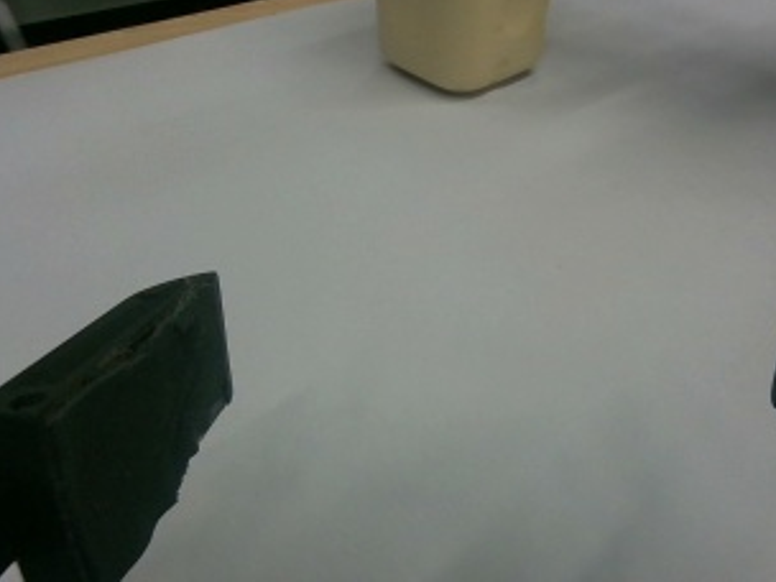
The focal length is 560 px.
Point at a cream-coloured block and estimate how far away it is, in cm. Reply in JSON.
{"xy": [463, 16], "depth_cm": 28.9}
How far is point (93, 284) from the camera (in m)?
0.205
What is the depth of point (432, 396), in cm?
17.7
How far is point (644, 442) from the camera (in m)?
0.167
